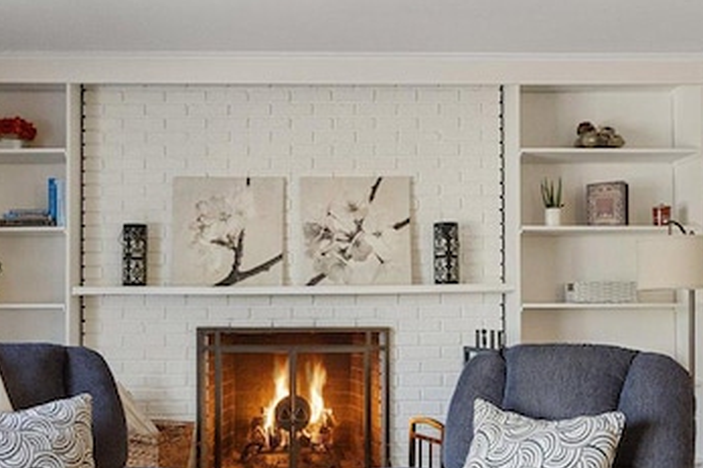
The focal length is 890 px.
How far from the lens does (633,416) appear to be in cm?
262

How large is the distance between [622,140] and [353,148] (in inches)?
54.5

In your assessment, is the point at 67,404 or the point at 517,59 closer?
the point at 67,404

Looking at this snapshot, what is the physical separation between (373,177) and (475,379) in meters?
1.75

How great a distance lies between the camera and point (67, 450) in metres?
2.61

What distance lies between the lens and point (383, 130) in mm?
4549

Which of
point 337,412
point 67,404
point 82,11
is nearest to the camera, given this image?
point 67,404

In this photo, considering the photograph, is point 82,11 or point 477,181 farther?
point 477,181

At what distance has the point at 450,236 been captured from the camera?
4.40 m

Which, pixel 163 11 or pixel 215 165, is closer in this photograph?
pixel 163 11

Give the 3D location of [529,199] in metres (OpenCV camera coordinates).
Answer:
(0.92, -0.17, 4.69)

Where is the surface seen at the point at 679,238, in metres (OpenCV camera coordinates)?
(1.44, 0.02, 3.97)

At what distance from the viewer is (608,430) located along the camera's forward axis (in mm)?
2507

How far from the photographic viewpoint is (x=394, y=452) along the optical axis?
4.36m

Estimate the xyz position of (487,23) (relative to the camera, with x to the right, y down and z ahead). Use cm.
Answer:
(58, -90, 395)

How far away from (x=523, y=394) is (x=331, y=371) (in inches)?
66.7

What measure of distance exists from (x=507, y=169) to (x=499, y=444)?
214cm

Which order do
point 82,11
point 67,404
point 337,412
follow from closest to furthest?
point 67,404, point 82,11, point 337,412

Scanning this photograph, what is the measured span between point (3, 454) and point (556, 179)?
3.16 meters

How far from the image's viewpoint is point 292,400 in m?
4.34

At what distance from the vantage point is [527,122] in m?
4.76

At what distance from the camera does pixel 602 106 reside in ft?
15.7

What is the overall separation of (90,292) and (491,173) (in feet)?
6.80
